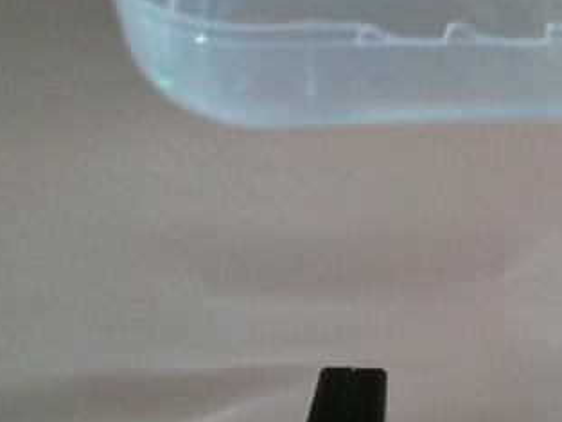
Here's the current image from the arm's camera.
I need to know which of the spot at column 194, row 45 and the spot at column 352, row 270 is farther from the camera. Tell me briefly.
Probably the spot at column 352, row 270.

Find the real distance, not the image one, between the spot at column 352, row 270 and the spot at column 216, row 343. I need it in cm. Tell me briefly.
I'd say 10.9 cm.

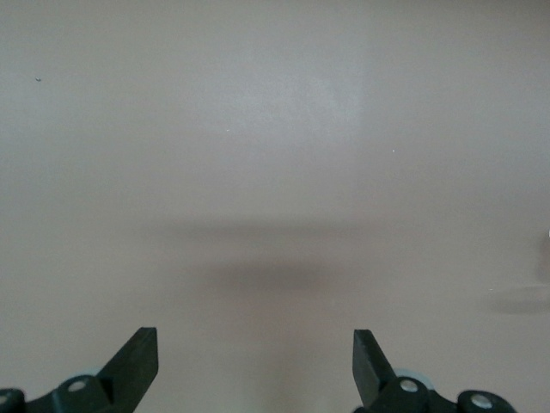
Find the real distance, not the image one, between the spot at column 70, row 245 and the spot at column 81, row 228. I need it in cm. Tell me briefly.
I'd say 3.7 cm.

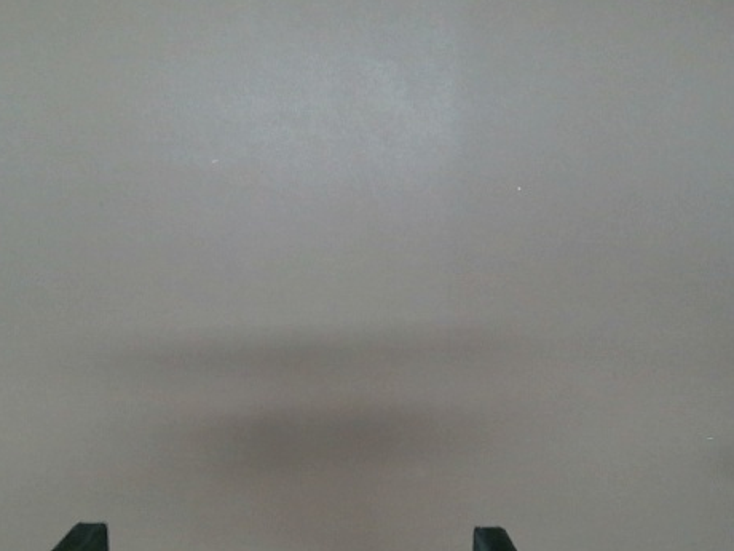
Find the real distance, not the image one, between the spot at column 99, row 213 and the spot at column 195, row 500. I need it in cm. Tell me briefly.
I'd say 28.7 cm.

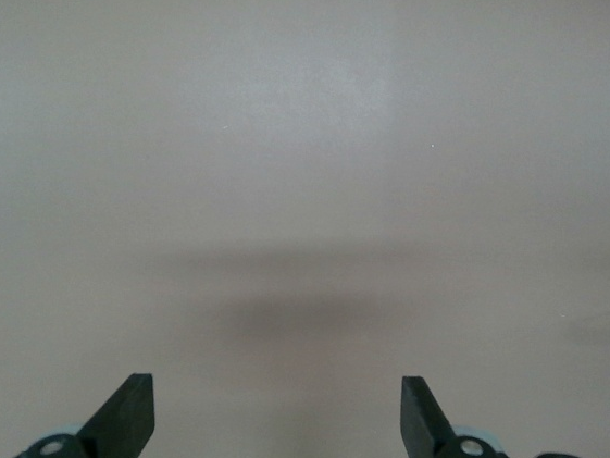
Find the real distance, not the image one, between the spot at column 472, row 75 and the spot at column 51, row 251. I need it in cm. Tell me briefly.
I'd say 61.4 cm.

